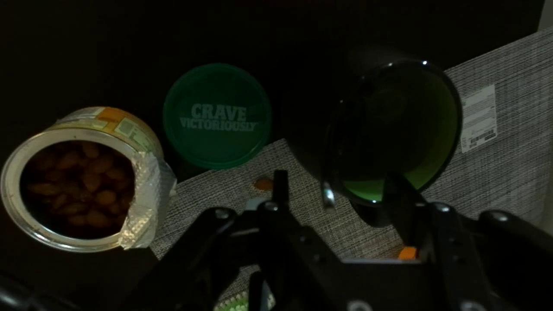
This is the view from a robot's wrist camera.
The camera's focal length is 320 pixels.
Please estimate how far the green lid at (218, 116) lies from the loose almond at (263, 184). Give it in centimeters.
7.4 centimeters.
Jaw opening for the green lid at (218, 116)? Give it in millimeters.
85 millimeters.
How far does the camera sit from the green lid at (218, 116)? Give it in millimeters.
254 millimeters.
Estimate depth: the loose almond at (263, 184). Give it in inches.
11.3 inches.
